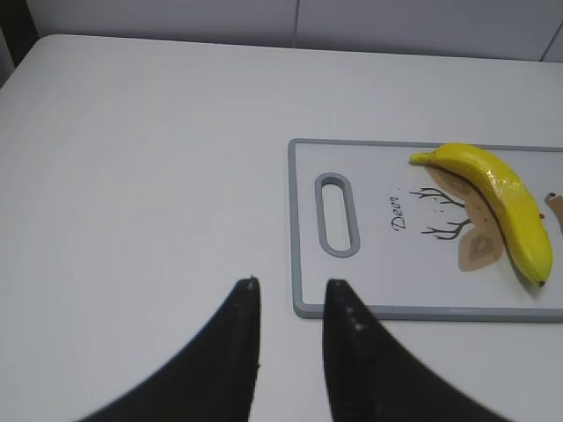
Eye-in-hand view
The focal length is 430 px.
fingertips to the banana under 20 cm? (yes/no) No
